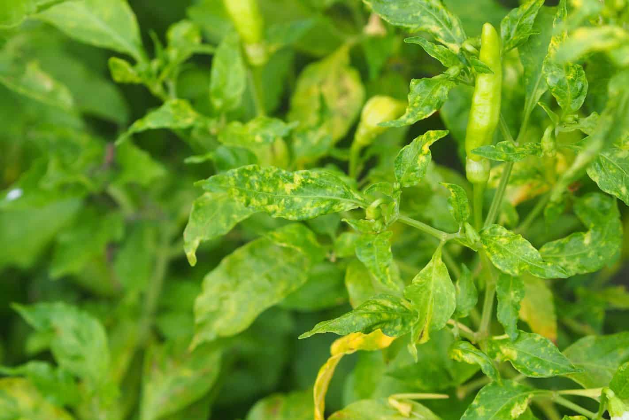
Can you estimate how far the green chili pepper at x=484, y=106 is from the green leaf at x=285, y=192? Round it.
Looks like 0.07 meters.
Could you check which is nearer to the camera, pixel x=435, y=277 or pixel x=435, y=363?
Pixel x=435, y=277 is nearer the lens.
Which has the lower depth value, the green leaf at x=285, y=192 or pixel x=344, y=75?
Going with the green leaf at x=285, y=192.
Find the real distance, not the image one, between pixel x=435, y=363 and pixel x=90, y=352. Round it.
Approximately 0.17 meters.
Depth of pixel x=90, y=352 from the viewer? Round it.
Roughly 0.46 meters.
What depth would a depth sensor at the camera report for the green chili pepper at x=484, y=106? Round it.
Around 0.32 meters.
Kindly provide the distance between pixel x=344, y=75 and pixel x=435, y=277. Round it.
It comes to 0.18 meters.
